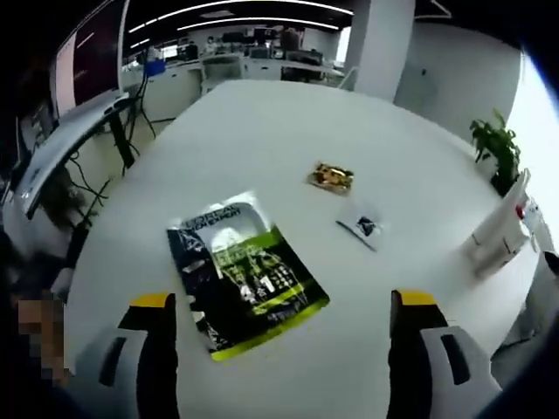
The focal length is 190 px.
Estimate the distance from the camera to the spot at [204, 83]. Roughly is fine.
146 centimetres.
So how far is the flat packet at [244, 273] from the spot at [175, 106]? Roughly is fine.
260 centimetres.
When you look at this photo, can you tell me which of the two, the spot at [217, 129] or the flat packet at [244, 273], is positioned farther away from the camera that took it?
The spot at [217, 129].
